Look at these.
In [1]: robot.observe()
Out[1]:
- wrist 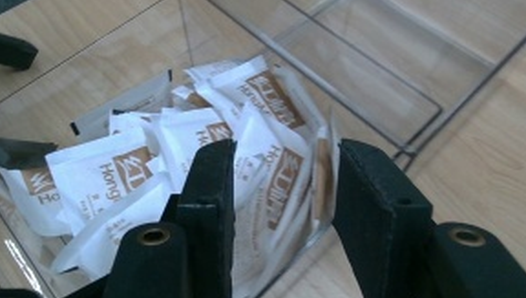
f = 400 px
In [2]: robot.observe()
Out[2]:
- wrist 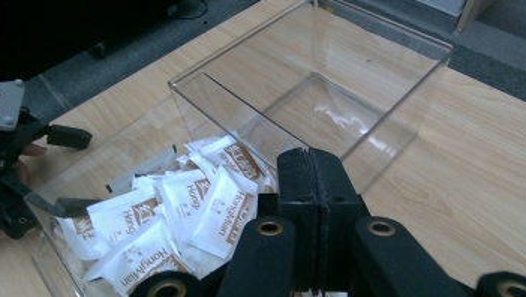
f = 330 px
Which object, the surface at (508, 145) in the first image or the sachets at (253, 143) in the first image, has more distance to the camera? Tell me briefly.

It's the surface at (508, 145) in the first image.

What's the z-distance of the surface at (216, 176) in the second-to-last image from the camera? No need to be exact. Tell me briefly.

Depth: 8 cm.

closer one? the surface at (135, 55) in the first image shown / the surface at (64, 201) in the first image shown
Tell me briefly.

The surface at (64, 201) in the first image shown, it seems.

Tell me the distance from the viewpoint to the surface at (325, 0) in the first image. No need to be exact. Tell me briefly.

35 cm.

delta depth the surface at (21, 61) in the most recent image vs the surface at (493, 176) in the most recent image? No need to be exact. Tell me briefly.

Depth difference is 84 cm.

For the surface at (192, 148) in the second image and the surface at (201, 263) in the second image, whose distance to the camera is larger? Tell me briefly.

That would be the surface at (192, 148) in the second image.

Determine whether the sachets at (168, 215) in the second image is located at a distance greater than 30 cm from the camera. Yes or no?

No.

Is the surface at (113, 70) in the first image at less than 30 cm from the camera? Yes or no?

Yes.

